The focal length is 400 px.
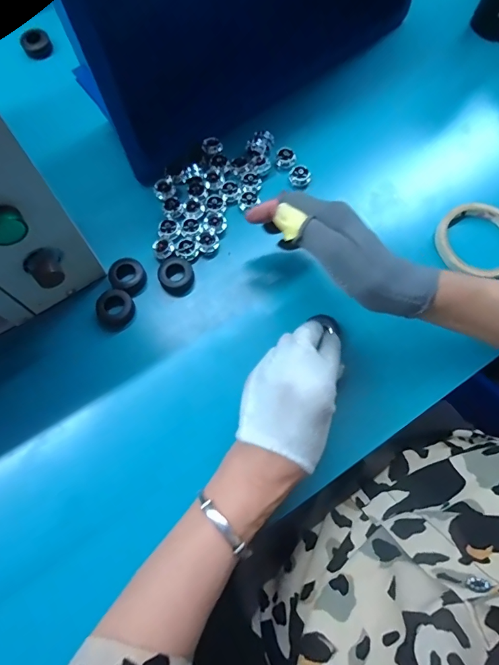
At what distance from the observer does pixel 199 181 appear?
1.540 ft

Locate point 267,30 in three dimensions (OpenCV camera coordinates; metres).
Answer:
(0.027, -0.455, 0.603)

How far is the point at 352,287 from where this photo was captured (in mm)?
332

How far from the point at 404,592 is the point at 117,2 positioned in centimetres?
83.6

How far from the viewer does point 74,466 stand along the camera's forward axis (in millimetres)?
387

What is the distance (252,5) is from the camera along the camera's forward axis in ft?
1.938

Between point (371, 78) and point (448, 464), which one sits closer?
point (448, 464)

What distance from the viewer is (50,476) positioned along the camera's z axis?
383 mm

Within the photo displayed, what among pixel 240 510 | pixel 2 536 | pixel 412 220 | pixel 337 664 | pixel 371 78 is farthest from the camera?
pixel 371 78

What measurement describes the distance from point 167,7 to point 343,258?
0.580 m

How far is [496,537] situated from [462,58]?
635mm

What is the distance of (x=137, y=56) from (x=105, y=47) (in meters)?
0.052

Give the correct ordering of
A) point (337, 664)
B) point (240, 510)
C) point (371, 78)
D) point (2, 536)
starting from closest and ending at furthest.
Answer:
point (337, 664), point (240, 510), point (2, 536), point (371, 78)

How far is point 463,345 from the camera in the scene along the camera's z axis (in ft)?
1.308

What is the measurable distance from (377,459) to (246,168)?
0.361 meters

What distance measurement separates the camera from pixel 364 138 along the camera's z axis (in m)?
0.650

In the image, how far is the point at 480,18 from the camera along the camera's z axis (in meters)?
0.534

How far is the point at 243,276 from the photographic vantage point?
1.469 feet

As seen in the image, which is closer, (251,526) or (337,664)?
(337,664)

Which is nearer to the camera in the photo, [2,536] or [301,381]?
[301,381]

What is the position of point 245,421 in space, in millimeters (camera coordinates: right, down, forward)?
(-3, 75, 341)

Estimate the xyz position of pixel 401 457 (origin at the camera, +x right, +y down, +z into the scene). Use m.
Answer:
(0.162, 0.133, 0.427)
